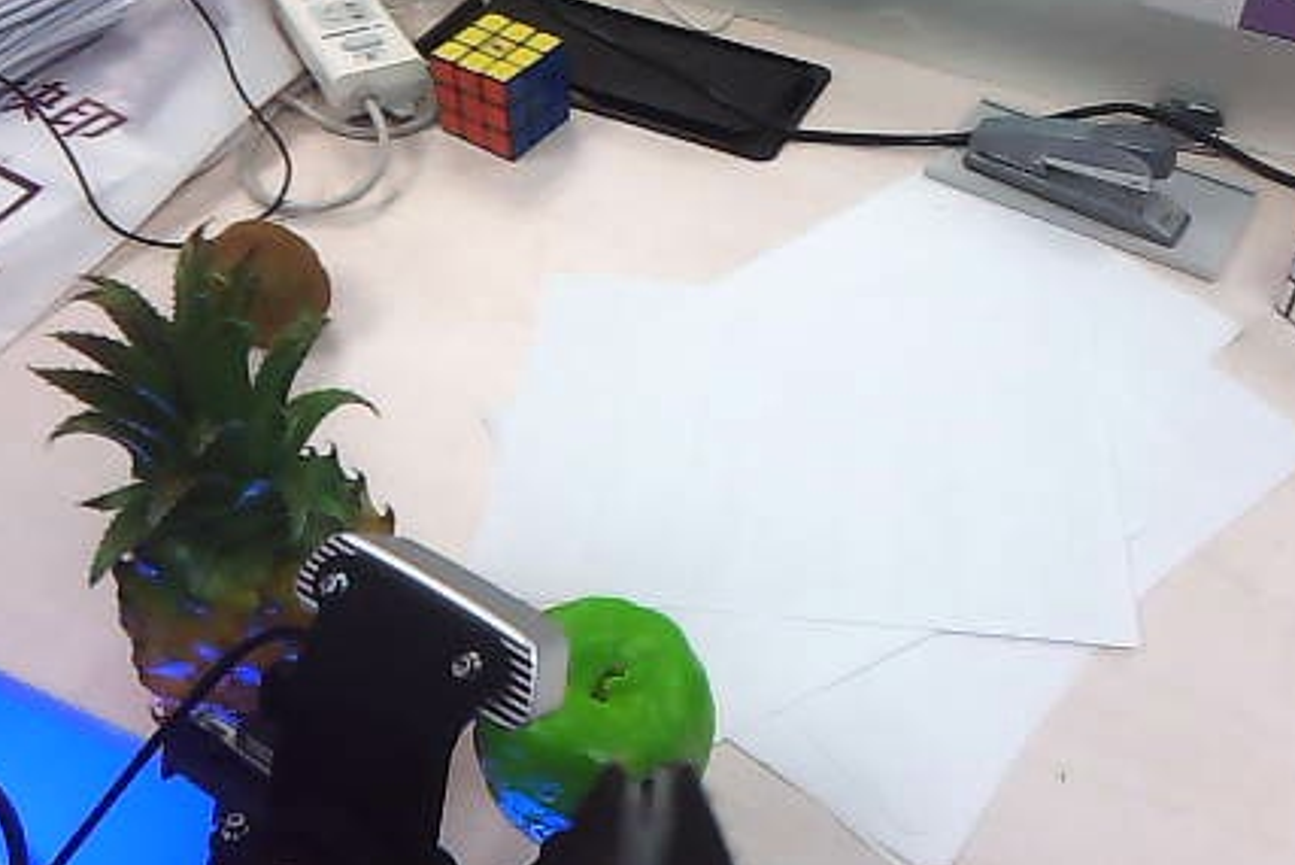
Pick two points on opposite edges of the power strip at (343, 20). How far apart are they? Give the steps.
Actual size ≈ 6.1 cm
Endpoints: (295, 49), (376, 2)
Size in pixels = √((376 - 295)² + (49 - 2)²) = 94 px
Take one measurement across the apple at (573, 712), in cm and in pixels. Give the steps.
Actual size ≈ 7.5 cm
Endpoints: (478, 754), (695, 659)
Size in pixels = √((695 - 478)² + (754 - 659)²) = 237 px
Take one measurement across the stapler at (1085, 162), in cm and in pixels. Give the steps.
Actual size ≈ 5.2 cm
Endpoints: (1069, 207), (1100, 125)
Size in pixels = √((1100 - 1069)² + (207 - 125)²) = 88 px
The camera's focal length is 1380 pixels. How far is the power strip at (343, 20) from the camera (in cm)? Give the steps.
Depth = focal length · actual size / size in pixels = 1380 · 6.1 / 94 = 89.6 cm
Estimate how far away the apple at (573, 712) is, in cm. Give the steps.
Depth = focal length · actual size / size in pixels = 1380 · 7.5 / 237 = 43.7 cm
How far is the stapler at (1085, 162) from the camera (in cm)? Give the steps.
Depth = focal length · actual size / size in pixels = 1380 · 5.2 / 88 = 81.5 cm
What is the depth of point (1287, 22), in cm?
81.3
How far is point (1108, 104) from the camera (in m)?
0.894
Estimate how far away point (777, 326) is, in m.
0.741
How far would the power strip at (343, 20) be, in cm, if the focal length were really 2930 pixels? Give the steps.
Depth = focal length · actual size / size in pixels = 2930 · 6.1 / 94 = 190.1 cm
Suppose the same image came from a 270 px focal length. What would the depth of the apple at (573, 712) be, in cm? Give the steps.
Depth = focal length · actual size / size in pixels = 270 · 7.5 / 237 = 8.5 cm
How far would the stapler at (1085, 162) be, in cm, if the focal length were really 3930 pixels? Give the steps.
Depth = focal length · actual size / size in pixels = 3930 · 5.2 / 88 = 232.2 cm
